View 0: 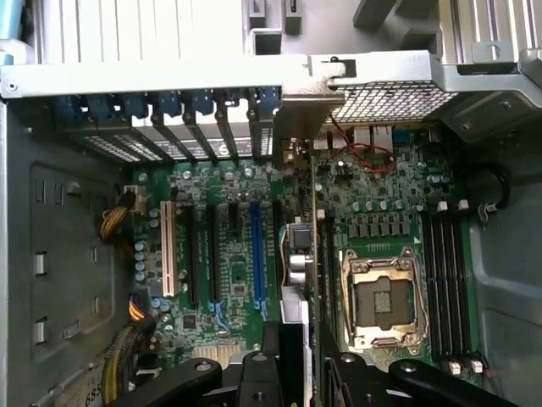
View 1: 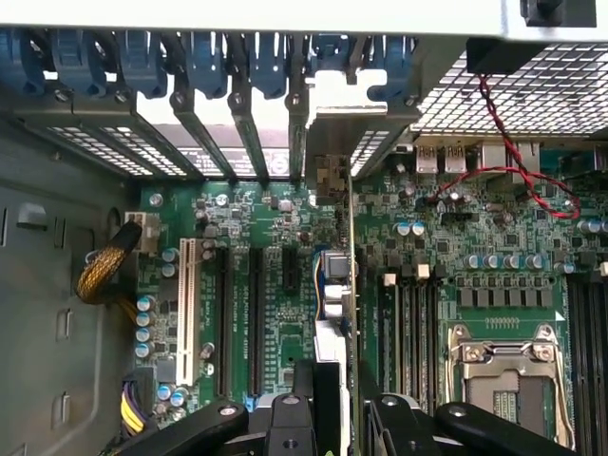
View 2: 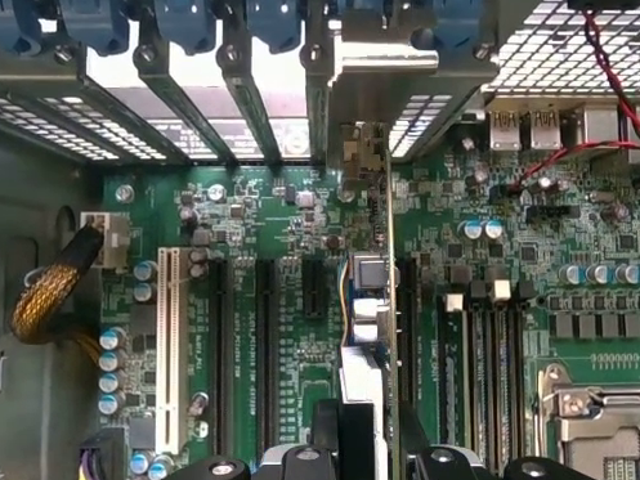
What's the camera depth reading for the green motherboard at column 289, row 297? 0.230 m
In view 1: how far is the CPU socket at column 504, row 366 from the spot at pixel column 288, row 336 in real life 0.135 m
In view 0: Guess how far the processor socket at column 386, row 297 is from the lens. 0.316 m
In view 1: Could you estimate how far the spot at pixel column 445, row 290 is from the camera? 0.239 m
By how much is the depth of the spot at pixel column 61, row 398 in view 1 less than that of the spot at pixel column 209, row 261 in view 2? 0.055 m
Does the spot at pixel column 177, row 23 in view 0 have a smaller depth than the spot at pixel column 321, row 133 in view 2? no
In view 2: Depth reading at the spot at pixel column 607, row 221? 0.231 m
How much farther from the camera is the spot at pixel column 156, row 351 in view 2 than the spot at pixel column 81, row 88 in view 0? 0.057 m
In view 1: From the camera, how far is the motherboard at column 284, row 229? 0.240 m
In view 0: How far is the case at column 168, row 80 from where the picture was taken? 0.172 m
